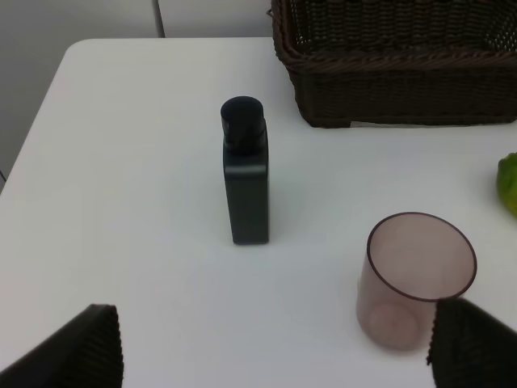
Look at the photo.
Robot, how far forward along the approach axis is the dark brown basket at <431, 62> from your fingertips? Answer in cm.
35.0 centimetres
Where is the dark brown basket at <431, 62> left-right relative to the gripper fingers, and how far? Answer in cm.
14.9 centimetres right
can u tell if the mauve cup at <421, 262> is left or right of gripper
right
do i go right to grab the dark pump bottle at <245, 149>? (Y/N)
N
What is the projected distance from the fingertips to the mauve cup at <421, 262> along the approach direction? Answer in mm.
202 millimetres
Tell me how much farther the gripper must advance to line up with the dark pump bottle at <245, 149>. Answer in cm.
23.5 centimetres
